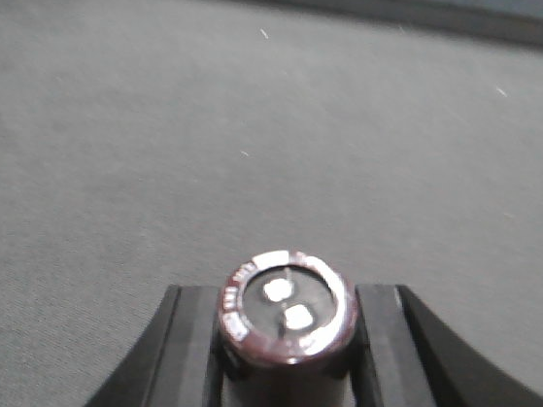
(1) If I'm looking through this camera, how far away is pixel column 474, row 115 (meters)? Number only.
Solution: 0.560
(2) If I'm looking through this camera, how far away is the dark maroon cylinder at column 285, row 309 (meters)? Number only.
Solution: 0.101
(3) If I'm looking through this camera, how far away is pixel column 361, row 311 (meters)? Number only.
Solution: 0.101
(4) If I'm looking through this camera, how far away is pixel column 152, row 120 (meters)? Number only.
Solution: 0.482
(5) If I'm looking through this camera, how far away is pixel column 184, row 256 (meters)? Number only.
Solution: 0.355
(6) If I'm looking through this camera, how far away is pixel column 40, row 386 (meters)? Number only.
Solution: 0.273
